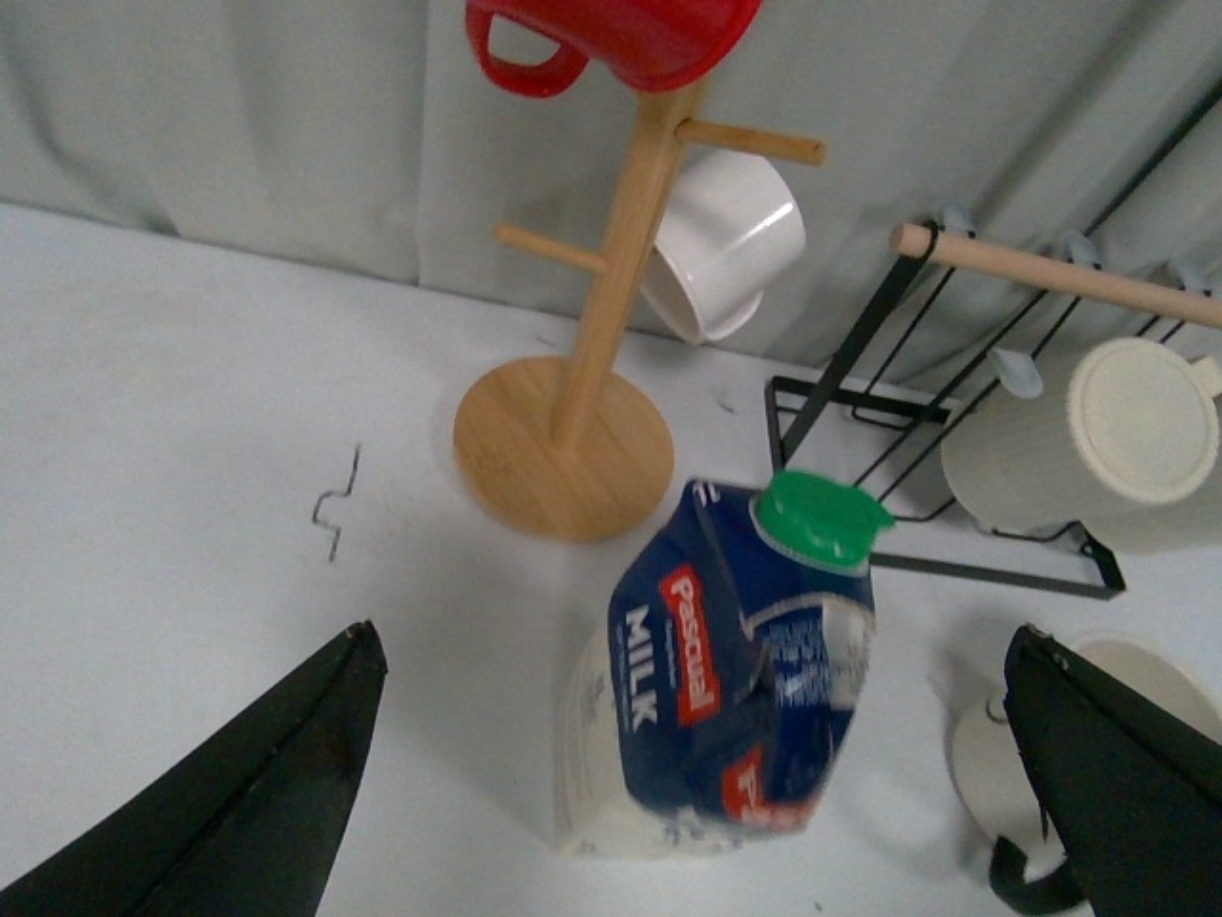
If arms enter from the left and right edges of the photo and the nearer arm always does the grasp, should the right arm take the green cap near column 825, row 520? yes
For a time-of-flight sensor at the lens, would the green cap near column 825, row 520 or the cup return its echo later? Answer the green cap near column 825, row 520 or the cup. the cup
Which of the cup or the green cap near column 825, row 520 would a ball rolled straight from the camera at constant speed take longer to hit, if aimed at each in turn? the cup
